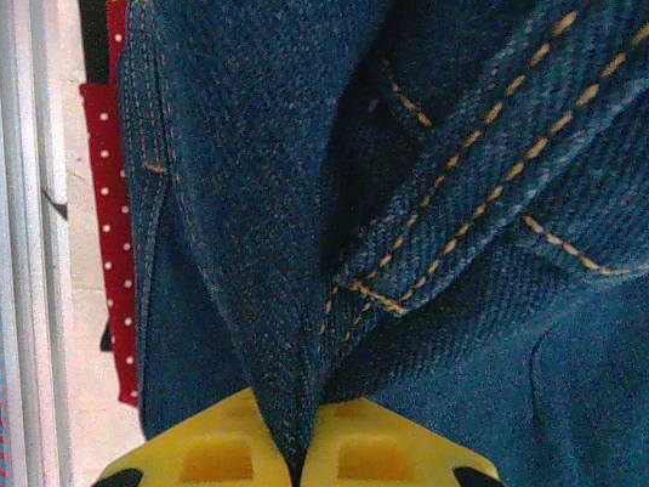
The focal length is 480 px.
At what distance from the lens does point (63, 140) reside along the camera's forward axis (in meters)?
0.260

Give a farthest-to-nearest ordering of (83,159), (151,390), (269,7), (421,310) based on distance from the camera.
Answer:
1. (83,159)
2. (151,390)
3. (421,310)
4. (269,7)

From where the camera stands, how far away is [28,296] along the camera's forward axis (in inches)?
11.33

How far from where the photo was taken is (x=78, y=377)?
270 millimetres

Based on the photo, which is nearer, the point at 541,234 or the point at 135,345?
the point at 541,234

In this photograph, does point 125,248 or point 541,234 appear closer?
point 541,234

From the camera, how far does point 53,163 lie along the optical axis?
0.278 meters

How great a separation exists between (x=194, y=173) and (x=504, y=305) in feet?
0.159

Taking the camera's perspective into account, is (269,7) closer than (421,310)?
Yes

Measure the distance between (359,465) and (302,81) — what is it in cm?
5.5

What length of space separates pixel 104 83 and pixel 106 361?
0.511 ft

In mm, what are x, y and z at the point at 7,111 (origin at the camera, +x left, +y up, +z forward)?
(201, 84, 286)

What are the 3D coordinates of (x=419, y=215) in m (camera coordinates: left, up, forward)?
(-0.013, 0.004, 0.068)

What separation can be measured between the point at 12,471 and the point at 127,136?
0.258m

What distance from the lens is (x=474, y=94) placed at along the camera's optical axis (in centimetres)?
6.3

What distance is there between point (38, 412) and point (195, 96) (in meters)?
0.312

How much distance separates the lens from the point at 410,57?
0.224 ft

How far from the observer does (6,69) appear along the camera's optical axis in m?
0.284

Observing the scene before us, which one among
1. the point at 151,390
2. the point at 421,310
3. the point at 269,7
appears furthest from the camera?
the point at 151,390

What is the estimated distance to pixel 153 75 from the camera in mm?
172

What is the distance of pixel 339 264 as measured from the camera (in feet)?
0.238

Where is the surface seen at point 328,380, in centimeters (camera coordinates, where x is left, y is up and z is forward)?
(-0.1, -2.3, 8.0)

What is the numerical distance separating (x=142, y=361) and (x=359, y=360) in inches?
5.62
